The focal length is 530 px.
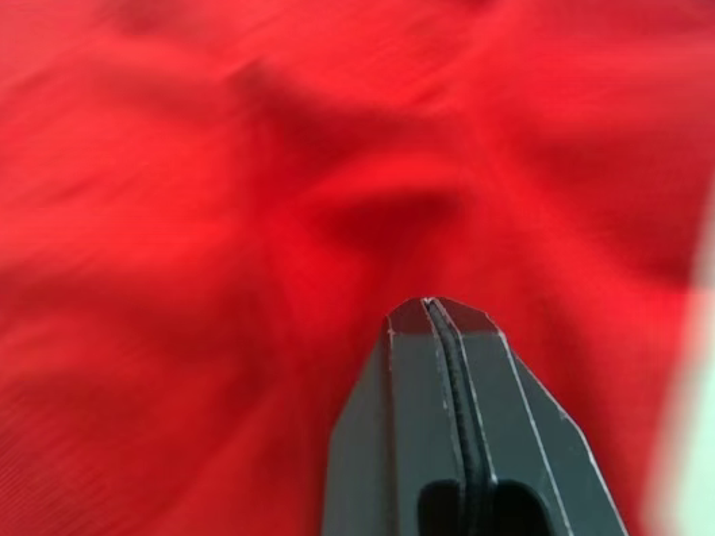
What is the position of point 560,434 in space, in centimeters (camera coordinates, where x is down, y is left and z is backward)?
(2.0, -2.4, -6.2)

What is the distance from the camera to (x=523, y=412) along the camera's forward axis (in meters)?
0.063

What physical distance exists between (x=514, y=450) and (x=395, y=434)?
0.045 feet

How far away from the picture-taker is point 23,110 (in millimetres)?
166

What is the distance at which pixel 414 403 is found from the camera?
2.44 inches

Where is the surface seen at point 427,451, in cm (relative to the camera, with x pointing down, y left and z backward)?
(2.0, -0.8, -5.7)

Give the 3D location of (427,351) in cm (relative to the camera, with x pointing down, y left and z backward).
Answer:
(1.1, -0.9, -6.9)

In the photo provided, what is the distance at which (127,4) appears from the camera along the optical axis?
189mm

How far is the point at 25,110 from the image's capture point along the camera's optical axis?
16.6 centimetres

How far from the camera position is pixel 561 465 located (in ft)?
0.191

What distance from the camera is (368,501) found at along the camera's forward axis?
5.4cm

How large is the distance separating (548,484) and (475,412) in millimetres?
11

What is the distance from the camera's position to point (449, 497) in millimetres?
55

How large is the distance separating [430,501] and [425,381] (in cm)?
1.5

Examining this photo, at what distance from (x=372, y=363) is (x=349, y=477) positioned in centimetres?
1.8

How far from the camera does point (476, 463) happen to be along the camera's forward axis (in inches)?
2.27
